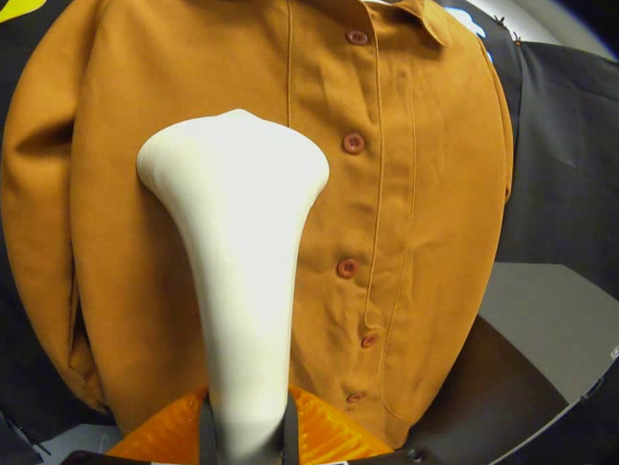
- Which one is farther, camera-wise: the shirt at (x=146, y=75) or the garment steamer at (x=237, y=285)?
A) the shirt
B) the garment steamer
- A)
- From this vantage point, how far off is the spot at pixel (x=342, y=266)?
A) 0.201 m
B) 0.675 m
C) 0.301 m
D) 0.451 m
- A)
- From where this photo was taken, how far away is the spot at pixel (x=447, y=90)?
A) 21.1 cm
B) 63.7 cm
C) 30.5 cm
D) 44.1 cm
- A)
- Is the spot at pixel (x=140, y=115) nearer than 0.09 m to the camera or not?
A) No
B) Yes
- A)
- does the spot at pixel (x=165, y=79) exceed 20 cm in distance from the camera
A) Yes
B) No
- B)
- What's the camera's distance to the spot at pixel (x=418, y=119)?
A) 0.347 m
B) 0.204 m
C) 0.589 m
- B)
